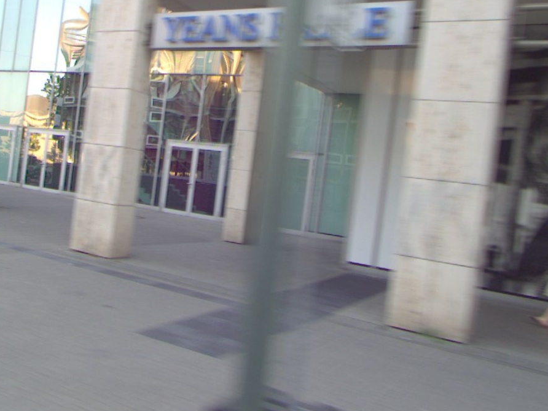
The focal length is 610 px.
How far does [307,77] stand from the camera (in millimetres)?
2905

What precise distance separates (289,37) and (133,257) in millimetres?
7341

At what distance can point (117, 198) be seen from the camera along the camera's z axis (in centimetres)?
898

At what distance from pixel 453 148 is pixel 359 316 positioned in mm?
2173

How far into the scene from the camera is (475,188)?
6.94 metres

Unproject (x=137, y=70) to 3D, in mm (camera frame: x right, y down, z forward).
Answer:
(-2086, -1965, 8955)

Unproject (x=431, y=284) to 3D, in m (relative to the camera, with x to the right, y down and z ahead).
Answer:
(1.70, 0.83, 7.07)

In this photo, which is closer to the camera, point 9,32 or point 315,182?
point 315,182

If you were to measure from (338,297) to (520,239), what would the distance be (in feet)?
10.4

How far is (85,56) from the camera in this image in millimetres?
22078

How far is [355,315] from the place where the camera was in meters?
7.60

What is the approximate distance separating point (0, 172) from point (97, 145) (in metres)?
17.2

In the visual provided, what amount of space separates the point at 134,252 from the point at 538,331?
236 inches

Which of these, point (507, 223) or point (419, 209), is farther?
point (507, 223)

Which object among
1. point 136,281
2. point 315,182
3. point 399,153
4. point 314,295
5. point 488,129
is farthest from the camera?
point 399,153

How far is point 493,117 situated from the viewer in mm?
6874

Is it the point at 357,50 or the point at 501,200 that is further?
the point at 501,200

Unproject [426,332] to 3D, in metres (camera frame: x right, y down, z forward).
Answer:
(1.63, 1.34, 7.07)

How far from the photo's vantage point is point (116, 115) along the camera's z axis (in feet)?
29.5

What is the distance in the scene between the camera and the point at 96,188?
9.10 meters

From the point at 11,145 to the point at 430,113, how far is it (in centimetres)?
2073

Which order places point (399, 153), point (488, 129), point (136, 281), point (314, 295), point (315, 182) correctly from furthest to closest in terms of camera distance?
point (399, 153) > point (314, 295) > point (136, 281) > point (488, 129) > point (315, 182)

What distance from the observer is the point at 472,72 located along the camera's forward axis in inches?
274
